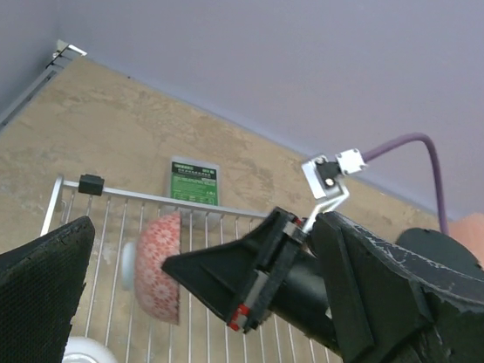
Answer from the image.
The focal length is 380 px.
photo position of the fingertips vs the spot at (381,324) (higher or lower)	higher
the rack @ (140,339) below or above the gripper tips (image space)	below
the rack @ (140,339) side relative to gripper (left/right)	left
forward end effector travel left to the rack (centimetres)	6.4
